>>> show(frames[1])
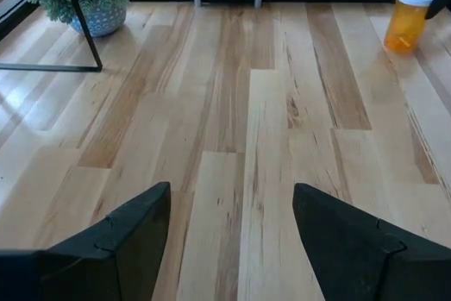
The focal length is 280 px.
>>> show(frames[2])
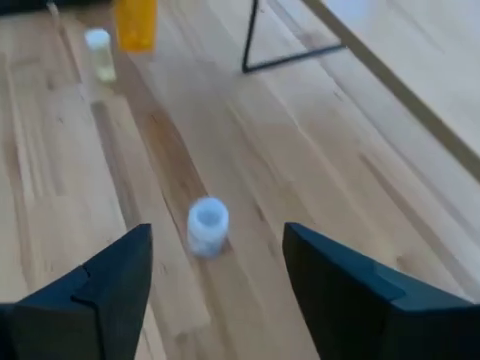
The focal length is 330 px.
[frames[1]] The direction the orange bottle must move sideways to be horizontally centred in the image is left.
